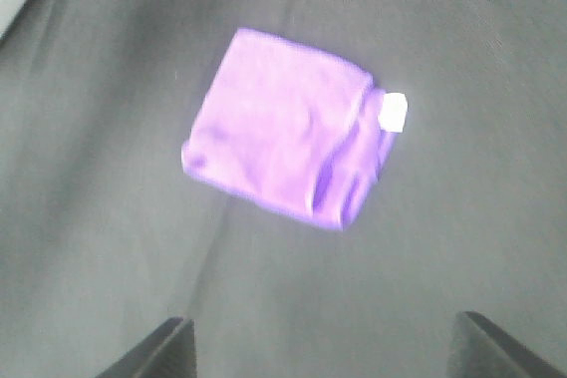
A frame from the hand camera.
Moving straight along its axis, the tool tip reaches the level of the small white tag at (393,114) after 33.2 centimetres.
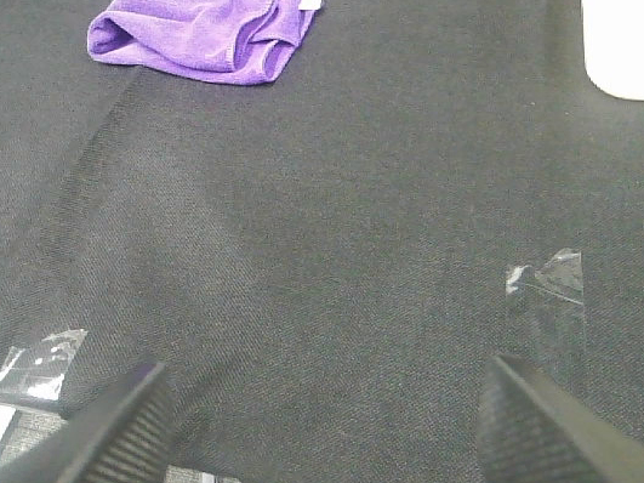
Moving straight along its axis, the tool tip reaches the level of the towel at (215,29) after 43.2 centimetres.
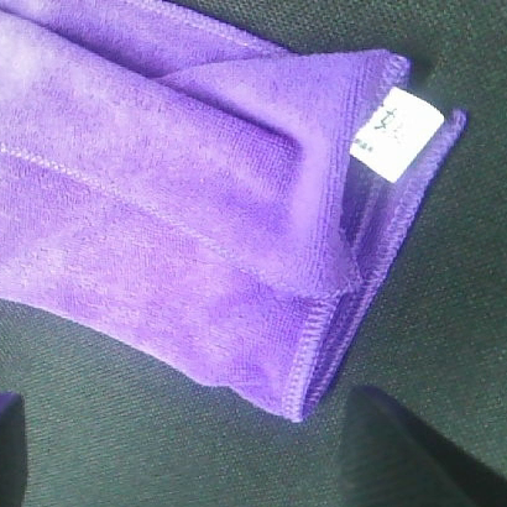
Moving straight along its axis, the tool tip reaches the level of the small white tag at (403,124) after 8.8 centimetres.
